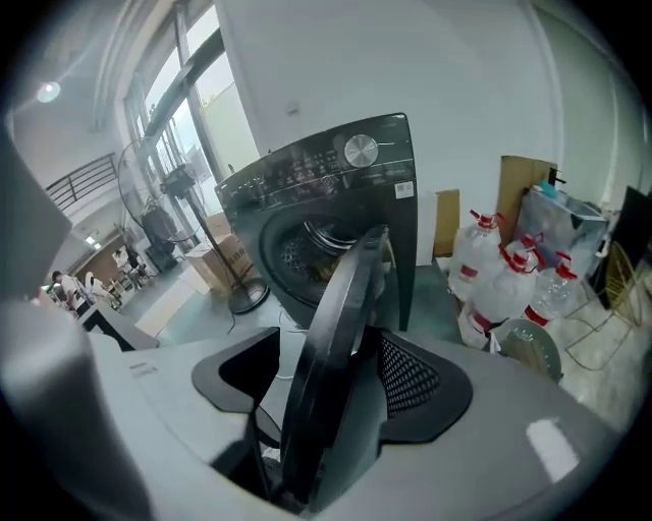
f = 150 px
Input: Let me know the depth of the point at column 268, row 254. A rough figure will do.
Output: 528 mm
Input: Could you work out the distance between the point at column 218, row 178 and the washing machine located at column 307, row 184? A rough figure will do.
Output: 1909 mm
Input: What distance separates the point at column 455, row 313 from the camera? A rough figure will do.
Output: 642 mm
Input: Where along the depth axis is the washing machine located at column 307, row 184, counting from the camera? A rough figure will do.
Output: 328 mm
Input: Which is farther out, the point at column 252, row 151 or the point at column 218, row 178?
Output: The point at column 218, row 178
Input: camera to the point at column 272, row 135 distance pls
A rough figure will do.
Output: 896 mm
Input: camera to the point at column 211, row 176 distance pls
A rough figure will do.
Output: 1555 mm
